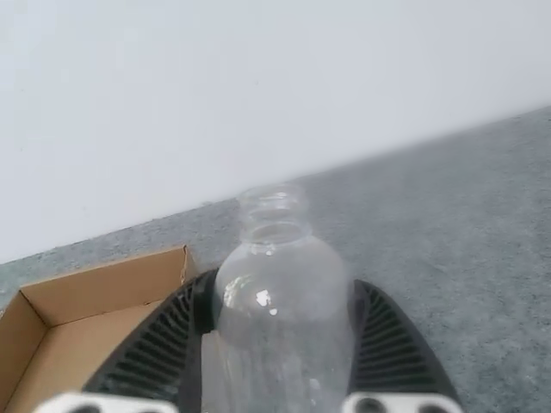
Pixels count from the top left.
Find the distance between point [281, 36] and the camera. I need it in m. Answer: I'd estimate 0.417 metres.
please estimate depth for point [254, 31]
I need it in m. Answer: Depth: 0.412 metres.
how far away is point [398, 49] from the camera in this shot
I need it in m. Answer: It's roughly 0.435 metres from the lens.
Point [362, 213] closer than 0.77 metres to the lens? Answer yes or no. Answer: yes
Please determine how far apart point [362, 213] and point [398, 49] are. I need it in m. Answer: I get 0.199 metres.
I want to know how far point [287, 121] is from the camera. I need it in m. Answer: The depth is 0.461 metres.
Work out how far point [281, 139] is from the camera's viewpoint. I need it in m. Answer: Roughly 0.471 metres.
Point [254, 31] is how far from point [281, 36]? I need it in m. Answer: That's roughly 0.029 metres.
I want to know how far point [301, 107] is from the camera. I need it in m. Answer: Looks like 0.455 metres.
